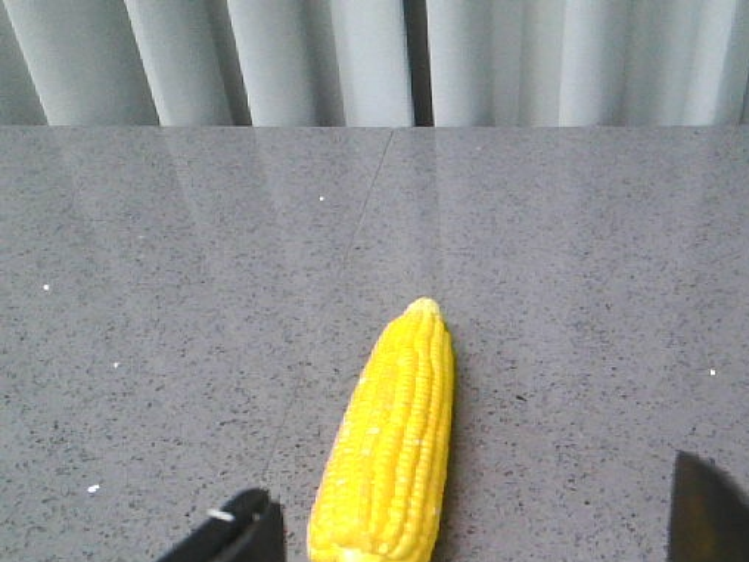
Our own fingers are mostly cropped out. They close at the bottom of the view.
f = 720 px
the corn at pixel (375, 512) L/R of the gripper: left
